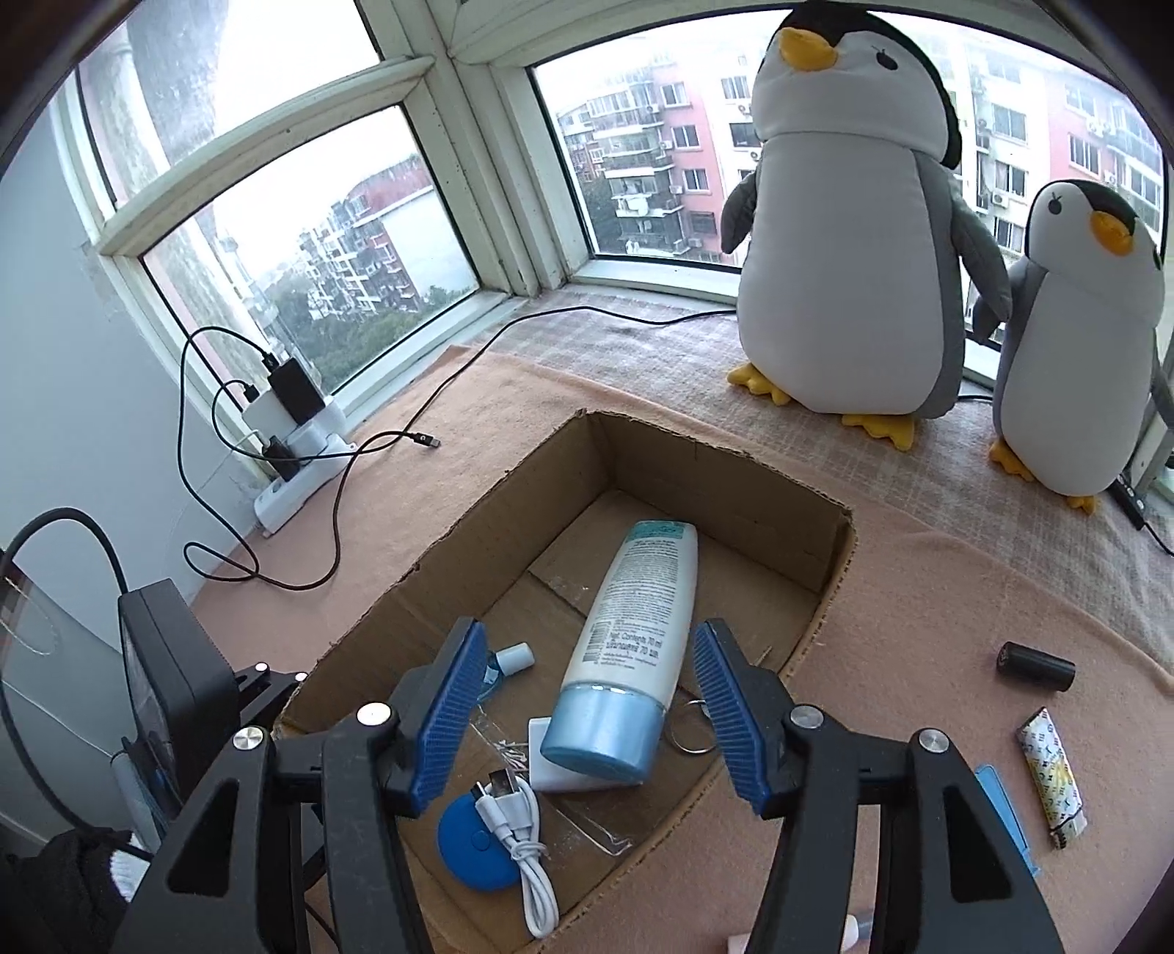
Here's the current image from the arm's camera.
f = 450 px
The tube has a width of 4.4 cm.
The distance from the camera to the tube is 18.4 cm.
